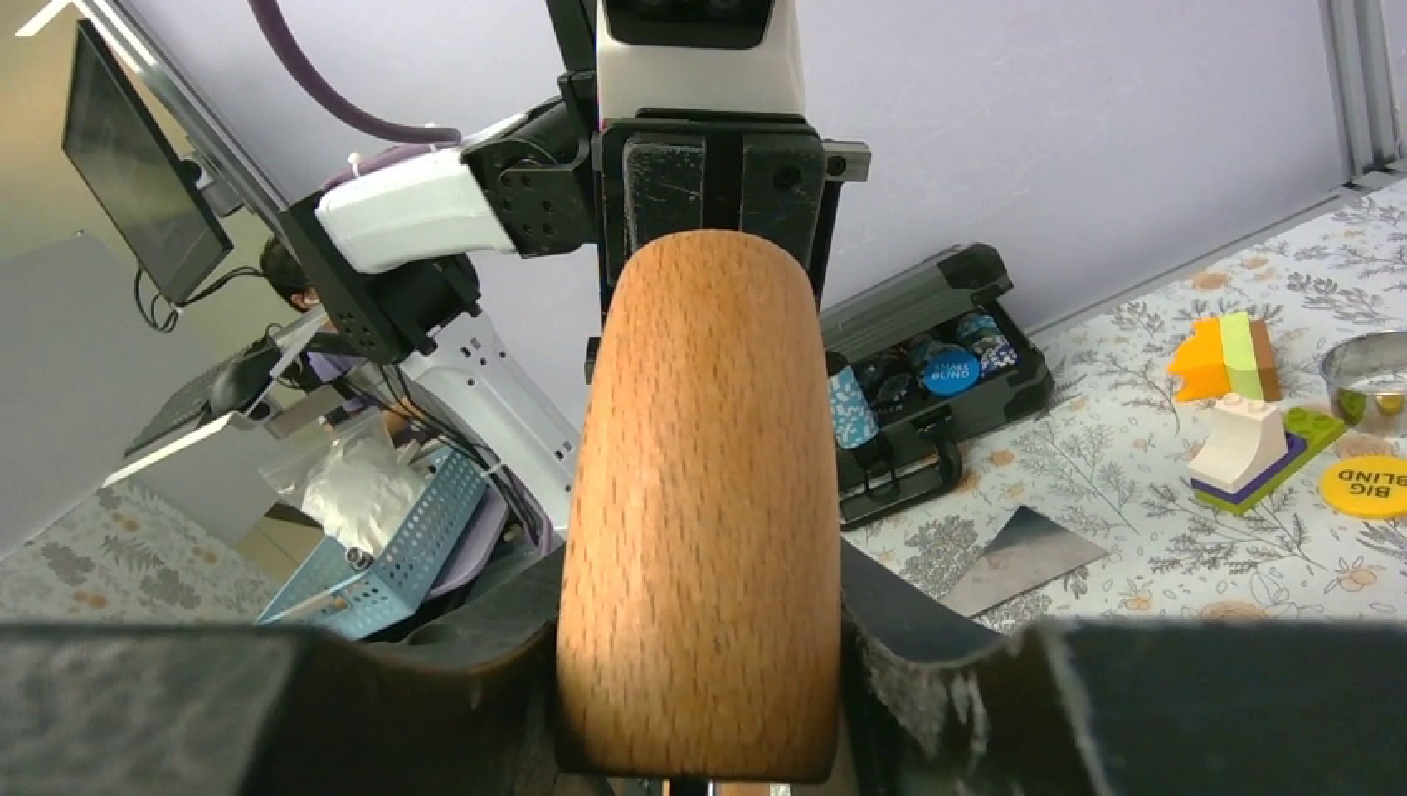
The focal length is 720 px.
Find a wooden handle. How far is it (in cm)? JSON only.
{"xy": [701, 581], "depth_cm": 7.3}
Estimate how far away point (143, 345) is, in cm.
176.6
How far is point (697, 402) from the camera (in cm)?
8.3
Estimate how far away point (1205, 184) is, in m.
0.745
